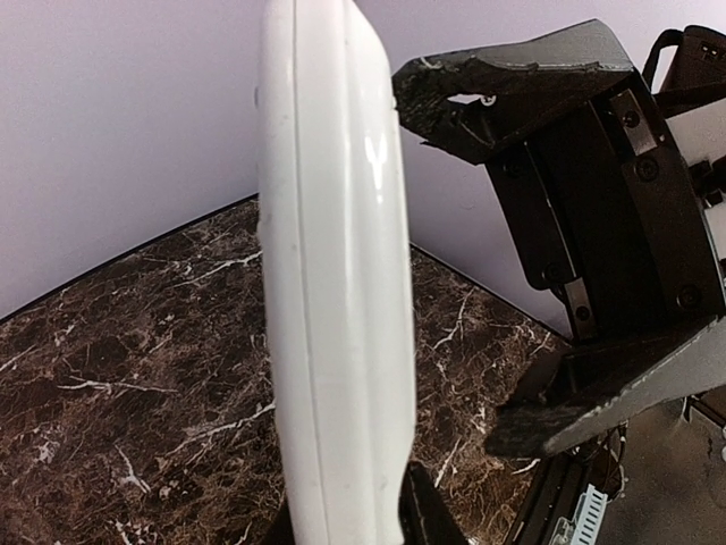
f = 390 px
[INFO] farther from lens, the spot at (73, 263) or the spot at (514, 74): the spot at (73, 263)
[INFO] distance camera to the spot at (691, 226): 3.1 inches
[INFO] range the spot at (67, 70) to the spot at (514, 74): 22.6 inches
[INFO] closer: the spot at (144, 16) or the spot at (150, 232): the spot at (144, 16)
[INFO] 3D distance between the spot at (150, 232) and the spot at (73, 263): 6.4 inches
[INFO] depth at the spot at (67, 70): 14.9 inches
